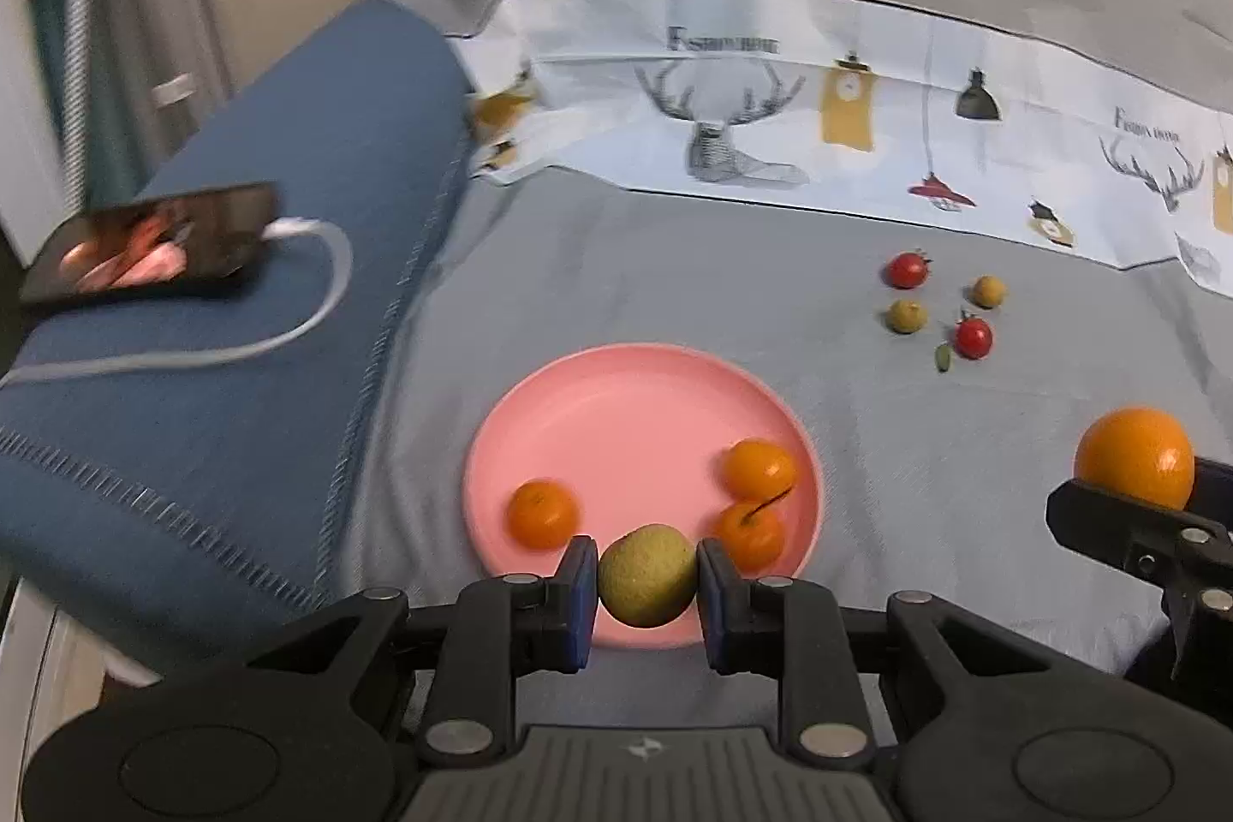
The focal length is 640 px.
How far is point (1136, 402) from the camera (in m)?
0.434
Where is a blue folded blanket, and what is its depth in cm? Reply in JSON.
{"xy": [240, 306], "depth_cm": 25.2}
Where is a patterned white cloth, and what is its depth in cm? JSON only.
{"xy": [839, 117], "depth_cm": 64.9}
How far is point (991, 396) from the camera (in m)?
0.435
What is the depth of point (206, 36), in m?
0.668
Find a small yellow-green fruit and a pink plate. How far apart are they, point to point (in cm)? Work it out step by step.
Small yellow-green fruit: at (646, 586), depth ~ 12.9 cm
Pink plate: at (616, 417), depth ~ 39.4 cm
Difference in the image plane ~ 3.5 cm
Depth difference = 39.4 - 12.9 = 26.5 cm
Distance = sqrt(difference in the image plane**2 + depth difference**2) = sqrt(3.5**2 + 26.5**2) = 26.7 cm
